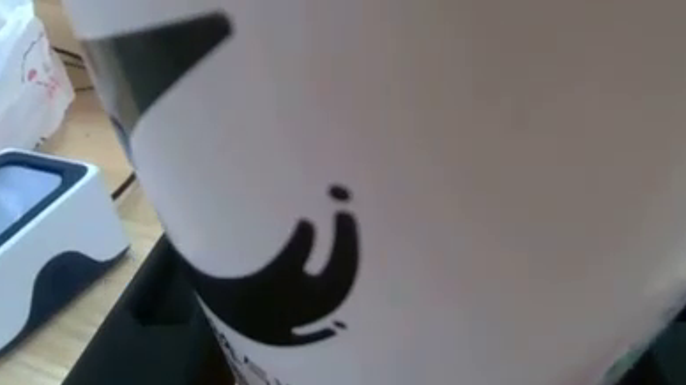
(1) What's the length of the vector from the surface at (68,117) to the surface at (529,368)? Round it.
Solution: I'd say 25 inches.
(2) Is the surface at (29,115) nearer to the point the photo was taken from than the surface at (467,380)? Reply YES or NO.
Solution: NO
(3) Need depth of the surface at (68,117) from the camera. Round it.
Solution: It's 24 inches away.
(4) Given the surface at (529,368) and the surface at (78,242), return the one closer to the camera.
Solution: Closer: the surface at (529,368)
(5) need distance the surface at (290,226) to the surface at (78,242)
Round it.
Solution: About 13 inches apart.
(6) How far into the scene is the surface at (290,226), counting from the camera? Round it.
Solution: The depth is 2 inches.
